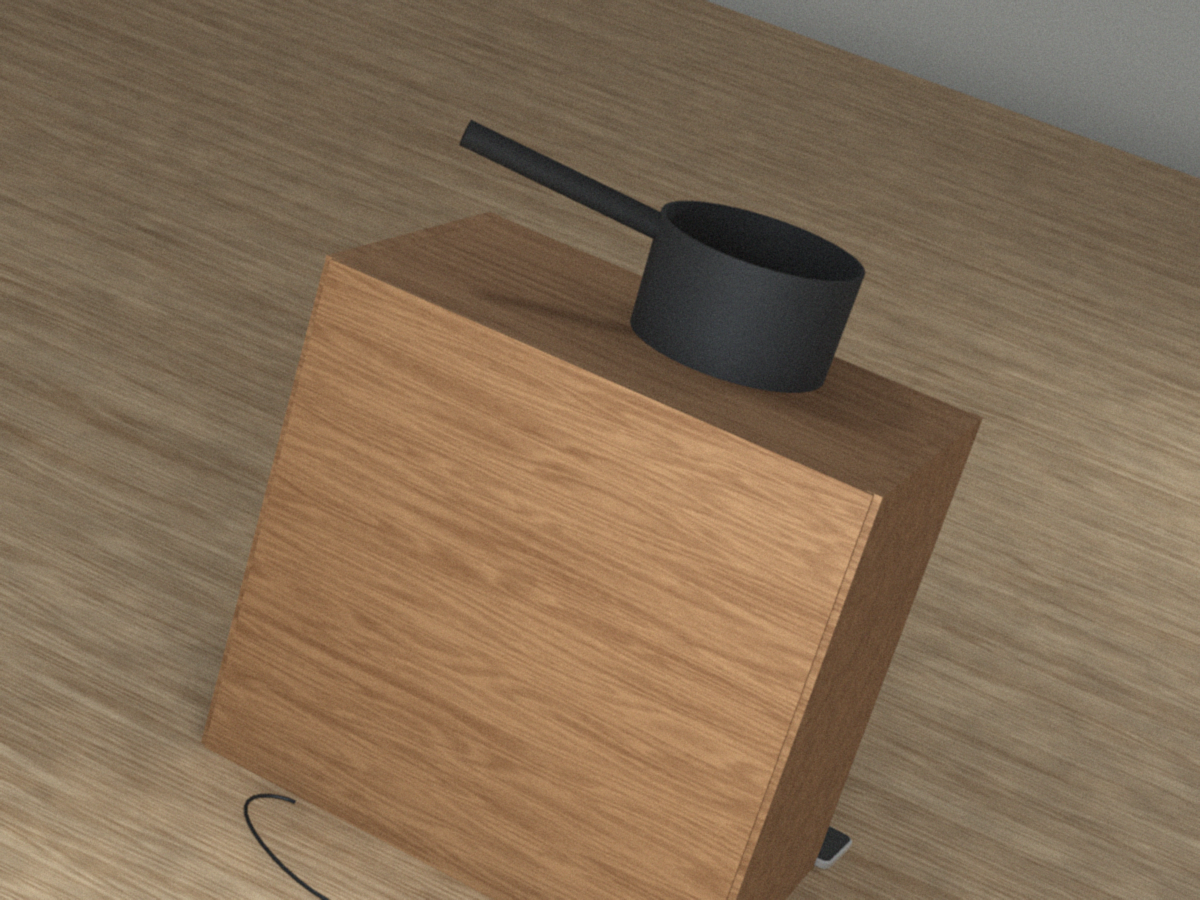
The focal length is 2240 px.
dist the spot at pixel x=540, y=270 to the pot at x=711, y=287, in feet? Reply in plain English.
From the spot at pixel x=540, y=270 to the pot at x=711, y=287 it is 0.7 ft.
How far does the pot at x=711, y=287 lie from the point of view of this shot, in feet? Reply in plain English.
From the viewpoint of this photo, the pot at x=711, y=287 is 5.6 ft away.
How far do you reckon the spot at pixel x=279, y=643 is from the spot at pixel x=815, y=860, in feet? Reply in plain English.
From the spot at pixel x=279, y=643 to the spot at pixel x=815, y=860 it is 1.7 ft.
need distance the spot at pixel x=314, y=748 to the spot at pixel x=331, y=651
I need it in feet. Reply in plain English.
Measured point to point, the spot at pixel x=314, y=748 and the spot at pixel x=331, y=651 are 0.3 ft apart.
